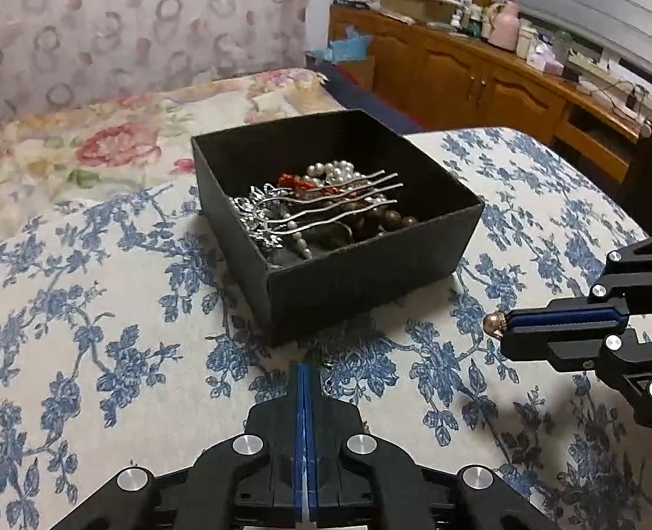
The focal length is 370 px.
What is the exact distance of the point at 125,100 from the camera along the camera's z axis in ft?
3.541

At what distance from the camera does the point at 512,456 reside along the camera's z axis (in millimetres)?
148

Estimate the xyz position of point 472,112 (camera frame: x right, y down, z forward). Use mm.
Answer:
(631, -652, 1395)

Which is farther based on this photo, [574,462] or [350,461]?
[574,462]

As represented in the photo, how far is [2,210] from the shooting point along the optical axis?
59.7 cm

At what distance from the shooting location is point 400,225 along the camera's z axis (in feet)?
0.751

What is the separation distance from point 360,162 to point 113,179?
700mm

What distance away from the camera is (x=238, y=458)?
0.073 m

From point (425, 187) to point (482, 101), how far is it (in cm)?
140.8

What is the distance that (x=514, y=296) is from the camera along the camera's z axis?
222 mm

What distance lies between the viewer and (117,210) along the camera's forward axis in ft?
0.784

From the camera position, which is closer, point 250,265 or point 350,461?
point 350,461

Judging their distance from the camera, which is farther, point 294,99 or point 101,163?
point 294,99

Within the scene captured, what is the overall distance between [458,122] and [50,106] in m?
2.004

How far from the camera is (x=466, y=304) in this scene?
213 mm

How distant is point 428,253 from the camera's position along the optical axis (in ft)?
0.621

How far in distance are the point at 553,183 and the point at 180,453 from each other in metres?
0.417

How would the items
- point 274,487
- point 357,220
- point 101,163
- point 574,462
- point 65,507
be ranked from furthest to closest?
point 101,163 → point 357,220 → point 574,462 → point 65,507 → point 274,487

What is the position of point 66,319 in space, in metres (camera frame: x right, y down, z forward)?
(-0.148, 0.030, 0.173)

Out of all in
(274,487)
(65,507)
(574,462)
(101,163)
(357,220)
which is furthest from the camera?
(101,163)

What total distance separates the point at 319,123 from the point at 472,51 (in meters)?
1.443

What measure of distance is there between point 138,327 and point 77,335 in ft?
0.124

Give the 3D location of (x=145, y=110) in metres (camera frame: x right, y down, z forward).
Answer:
(-0.579, -0.512, 1.027)
